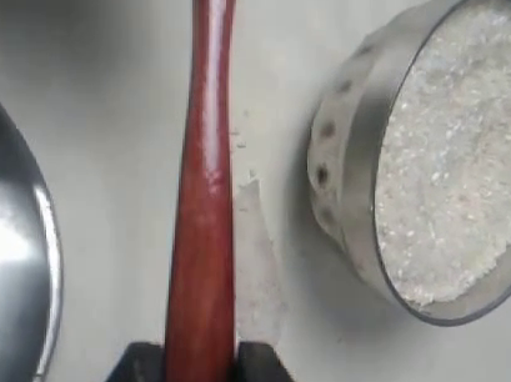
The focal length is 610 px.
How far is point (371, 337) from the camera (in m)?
0.34
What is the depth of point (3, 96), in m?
0.20
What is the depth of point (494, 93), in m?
0.26
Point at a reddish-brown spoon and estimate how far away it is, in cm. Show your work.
Position in the image: (199, 338)
Opposite edges: (177, 221), (232, 222)
Size in pixels = sqrt((232 - 177)^2 + (222 - 221)^2) = 55 px
Actual size: about 1.0 cm
Distance = focal length * actual size / size in pixels = 610 * 1.0 / 55 = 11.1 cm
